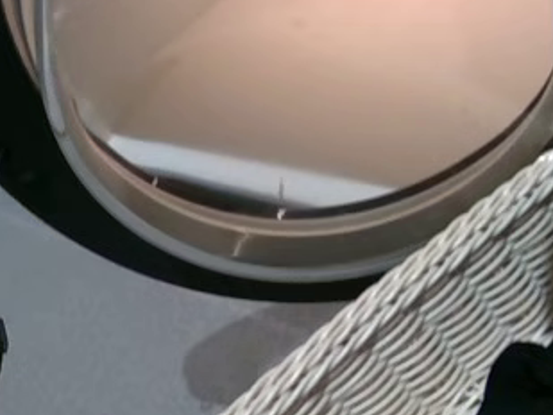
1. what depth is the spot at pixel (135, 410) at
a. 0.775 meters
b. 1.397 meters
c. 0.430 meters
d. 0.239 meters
a
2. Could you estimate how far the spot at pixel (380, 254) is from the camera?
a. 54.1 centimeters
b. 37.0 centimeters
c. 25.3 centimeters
b
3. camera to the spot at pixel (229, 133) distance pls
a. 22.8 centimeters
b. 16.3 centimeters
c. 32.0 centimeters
c
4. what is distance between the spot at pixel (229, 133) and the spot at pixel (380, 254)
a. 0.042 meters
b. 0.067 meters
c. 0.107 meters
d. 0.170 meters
c
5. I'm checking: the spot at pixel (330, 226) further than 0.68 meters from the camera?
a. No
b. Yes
a
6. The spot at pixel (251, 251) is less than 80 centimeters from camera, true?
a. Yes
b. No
a
